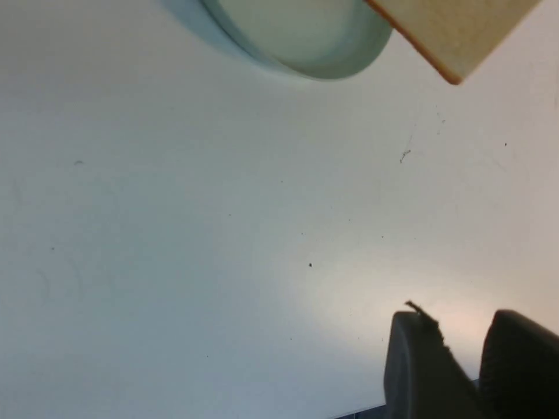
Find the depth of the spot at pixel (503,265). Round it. Roughly 0.50 metres.
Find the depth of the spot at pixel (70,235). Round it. Roughly 0.23 metres.
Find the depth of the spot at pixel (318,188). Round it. Roughly 0.33 metres.
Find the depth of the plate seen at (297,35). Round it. Roughly 0.32 metres.
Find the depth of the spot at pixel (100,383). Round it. Roughly 0.23 metres.
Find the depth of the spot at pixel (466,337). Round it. Roughly 0.45 metres.
